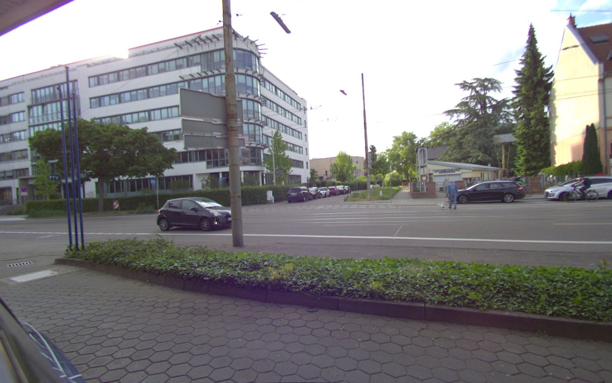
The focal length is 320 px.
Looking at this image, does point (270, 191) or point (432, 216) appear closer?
point (432, 216)

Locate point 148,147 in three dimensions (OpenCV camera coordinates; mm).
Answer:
(-15529, -4266, 32320)

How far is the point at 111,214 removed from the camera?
104 feet

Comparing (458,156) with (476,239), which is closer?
(476,239)

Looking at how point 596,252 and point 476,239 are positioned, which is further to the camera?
point 476,239

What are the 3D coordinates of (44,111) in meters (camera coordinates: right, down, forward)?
(-41.03, -12.25, 50.83)

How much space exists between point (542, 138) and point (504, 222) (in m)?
35.5

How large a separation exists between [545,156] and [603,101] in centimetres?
1336

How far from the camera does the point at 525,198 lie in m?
23.7

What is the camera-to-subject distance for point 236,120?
9.28 metres

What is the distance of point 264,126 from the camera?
169 feet

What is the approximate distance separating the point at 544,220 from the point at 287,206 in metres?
20.9

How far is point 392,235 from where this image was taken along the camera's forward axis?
1058 cm

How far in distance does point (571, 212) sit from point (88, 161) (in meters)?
36.3

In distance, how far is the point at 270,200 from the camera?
3444 centimetres

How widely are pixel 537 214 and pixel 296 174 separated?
5352cm

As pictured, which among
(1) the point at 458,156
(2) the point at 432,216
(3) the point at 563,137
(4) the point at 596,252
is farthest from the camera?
(1) the point at 458,156

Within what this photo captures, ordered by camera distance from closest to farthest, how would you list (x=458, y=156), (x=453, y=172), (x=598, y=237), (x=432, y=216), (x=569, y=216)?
(x=598, y=237) → (x=569, y=216) → (x=432, y=216) → (x=453, y=172) → (x=458, y=156)

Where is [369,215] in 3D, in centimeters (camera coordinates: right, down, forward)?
(368, 133, 1714)

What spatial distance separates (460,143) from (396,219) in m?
71.6

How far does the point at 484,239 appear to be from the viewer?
911 centimetres

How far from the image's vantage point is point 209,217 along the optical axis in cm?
1473

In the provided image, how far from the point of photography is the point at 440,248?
7.81 meters
